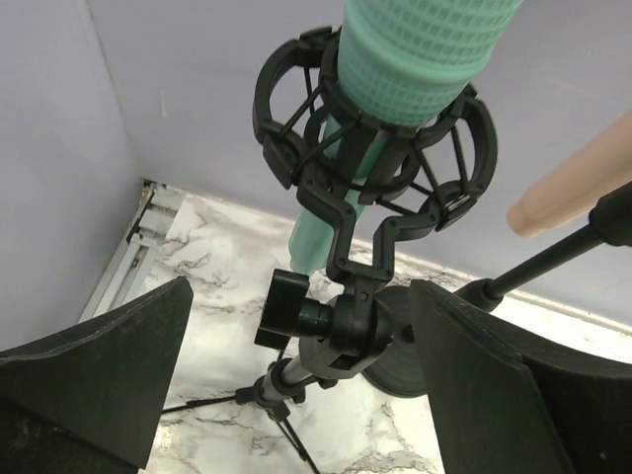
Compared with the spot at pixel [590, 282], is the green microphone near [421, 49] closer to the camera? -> yep
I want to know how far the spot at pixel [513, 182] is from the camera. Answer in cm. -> 31.2 centimetres
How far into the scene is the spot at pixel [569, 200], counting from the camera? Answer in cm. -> 21.8 centimetres
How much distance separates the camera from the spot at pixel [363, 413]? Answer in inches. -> 13.8 inches
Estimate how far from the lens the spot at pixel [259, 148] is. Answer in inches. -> 13.5 inches
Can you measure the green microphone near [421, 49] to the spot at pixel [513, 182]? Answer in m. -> 0.250 metres
